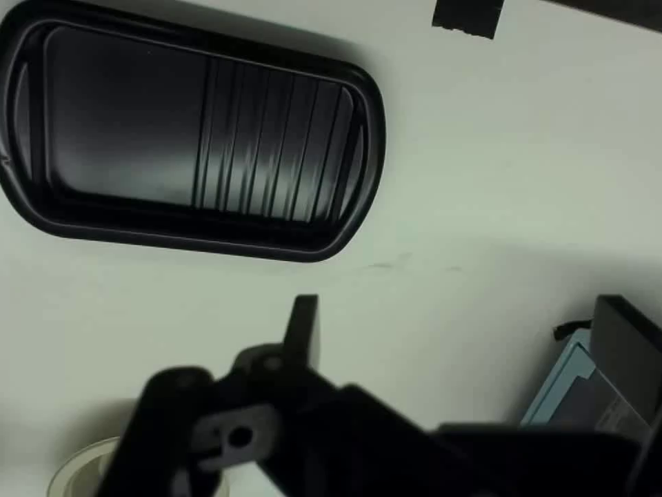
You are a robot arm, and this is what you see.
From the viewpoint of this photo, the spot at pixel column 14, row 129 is 34 centimetres away.
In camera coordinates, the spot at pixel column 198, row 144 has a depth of 37 centimetres.
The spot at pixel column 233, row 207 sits 40 centimetres from the camera.
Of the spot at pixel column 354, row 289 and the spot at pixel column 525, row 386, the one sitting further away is the spot at pixel column 525, row 386.
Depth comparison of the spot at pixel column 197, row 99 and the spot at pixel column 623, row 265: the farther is the spot at pixel column 623, row 265.
